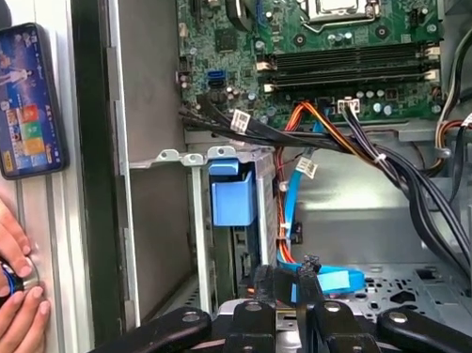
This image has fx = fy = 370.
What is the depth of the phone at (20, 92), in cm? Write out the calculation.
Actual size ≈ 16.5 cm
Opposite edges: (9, 28), (36, 175)
Apparent size = √((36 - 9)² + (175 - 28)²) = 149 px
Distance = focal length · actual size / apparent size = 370 · 16.5 / 149 = 41.0 cm
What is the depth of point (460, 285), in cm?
32.1
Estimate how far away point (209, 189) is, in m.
0.227
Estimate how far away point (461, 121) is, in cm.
30.3
